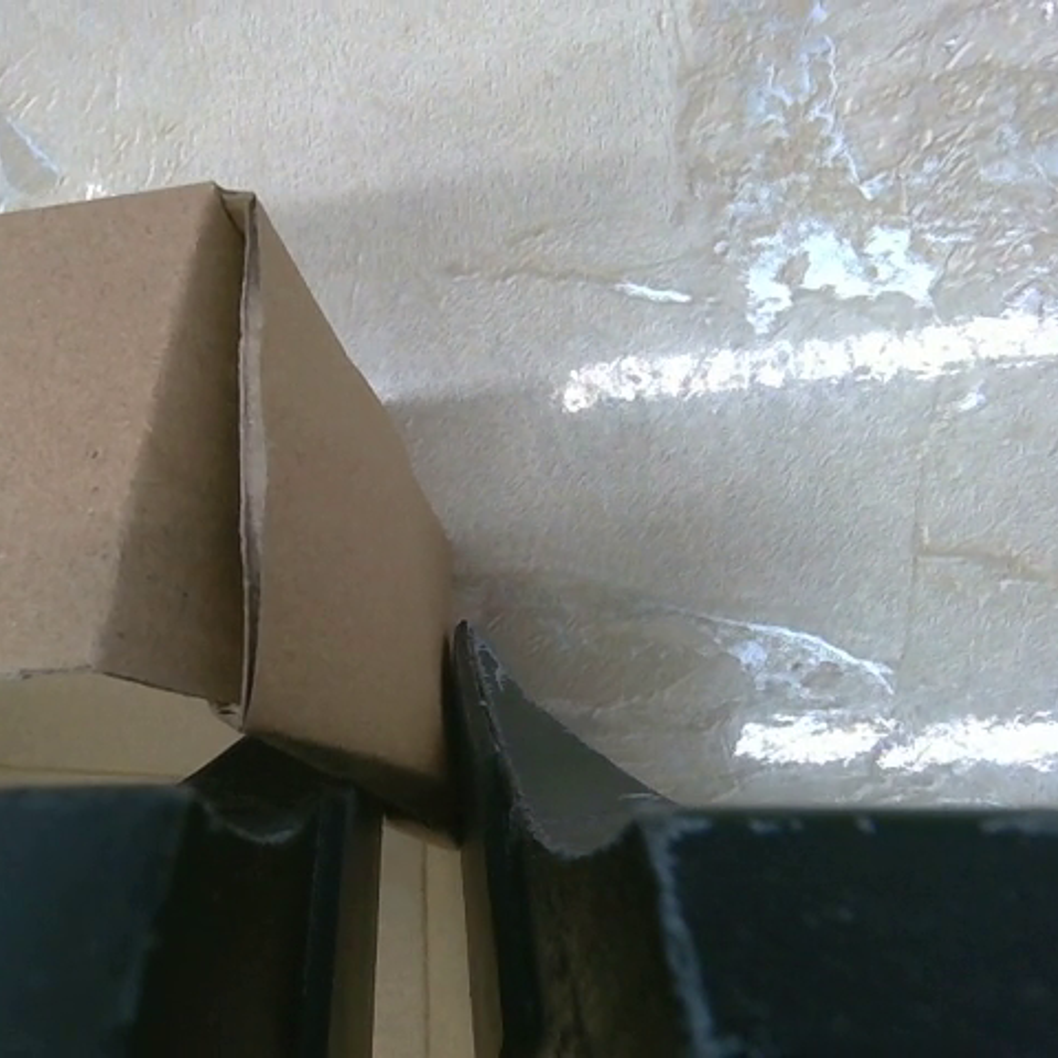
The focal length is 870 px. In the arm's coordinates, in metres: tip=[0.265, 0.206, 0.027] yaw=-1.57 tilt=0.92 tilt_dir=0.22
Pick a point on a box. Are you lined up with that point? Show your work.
Box: at (56, 468)
Where the gripper would land, going straight down: (421, 646)
Offset right in the picture ~ -0.008 m
Offset up in the picture ~ 0.024 m
Picture right, in the arm's axes = (cos(yaw), sin(yaw)) = (cos(-1.57), sin(-1.57)) = (0.001, -1.000)
Picture up, in the arm's axes = (-sin(yaw), cos(yaw)) = (1.000, 0.001)
Move = offset right * picture right + offset up * picture up = -0.008 * (0.001, -1.000) + 0.024 * (1.000, 0.001) = (0.024, 0.008) m
Goal = tip + move = (0.265, 0.206) + (0.024, 0.008) = (0.289, 0.214) m
Length of the move = sqrt(0.024**2 + 0.008**2) = 0.025 m
Lined up (within 0.02 m)? 0.025 >= 0.02, so no
